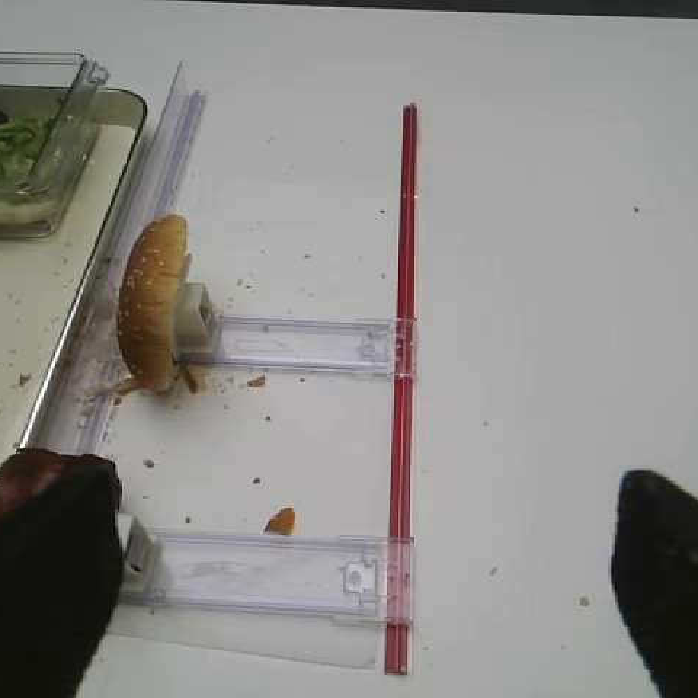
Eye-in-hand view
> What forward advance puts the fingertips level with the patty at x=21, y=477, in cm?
15.3 centimeters
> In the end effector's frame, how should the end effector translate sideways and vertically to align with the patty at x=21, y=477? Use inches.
5.6 inches left / 3.6 inches down
